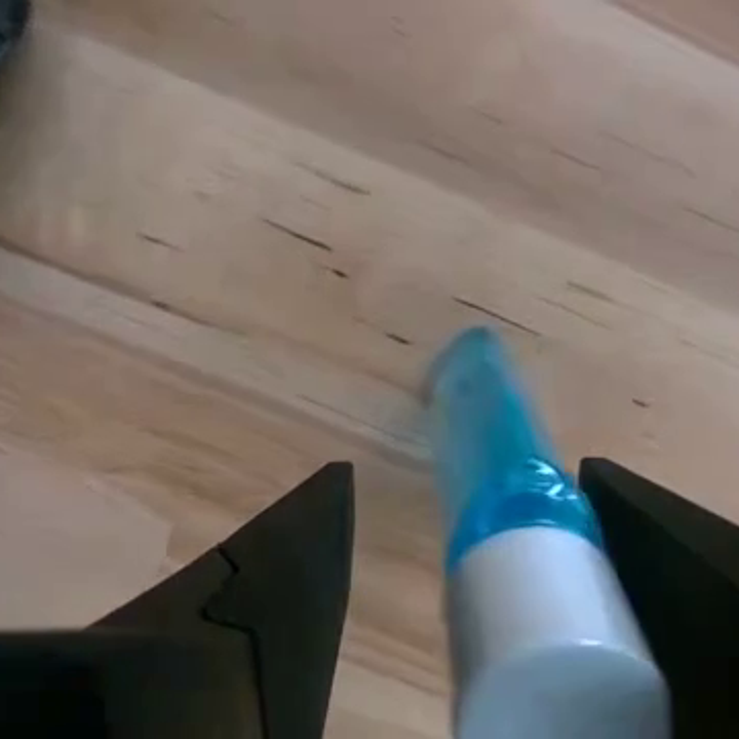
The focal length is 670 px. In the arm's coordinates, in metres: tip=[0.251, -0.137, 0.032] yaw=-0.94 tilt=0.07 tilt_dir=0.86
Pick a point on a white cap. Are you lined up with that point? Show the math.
White cap: at (557, 676)
Going straight down, the gripper lands at: (478, 482)
Error right in the image ≈ 0.003 m
Error up in the image ≈ 0.003 m
Image right, in the arm's axes = (cos(yaw), sin(yaw)) = (cos(-0.94), sin(-0.94)) = (0.590, -0.808)
Image up, in the arm's axes = (-sin(yaw), cos(yaw)) = (0.808, 0.590)
Move = error right · image right + error up · image up = 0.003 · (0.590, -0.808) + 0.003 · (0.808, 0.590) = (0.004, -0.001) m
New position = tip + move = (0.251, -0.137) + (0.004, -0.001) = (0.255, -0.138) m
Distance to move = √(0.004² + (-0.001)²) = 0.004 m
Lined up (within 0.02 m)? 0.004 < 0.02, so yes
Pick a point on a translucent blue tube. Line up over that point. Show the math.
Translucent blue tube: at (508, 485)
Going straight down, the gripper lands at: (478, 482)
Error right in the image ≈ 0.001 m
Error up in the image ≈ 0.009 m
Image right, in the arm's axes = (cos(yaw), sin(yaw)) = (cos(-0.94), sin(-0.94)) = (0.590, -0.808)
Image up, in the arm's axes = (-sin(yaw), cos(yaw)) = (0.808, 0.590)
Move = error right · image right + error up · image up = 0.001 · (0.590, -0.808) + 0.009 · (0.808, 0.590) = (0.008, 0.005) m
New position = tip + move = (0.251, -0.137) + (0.008, 0.005) = (0.259, -0.132) m
Distance to move = √(0.008² + 0.005²) = 0.009 m
Lined up before the move (within 0.02 m)? 0.009 < 0.02, so yes
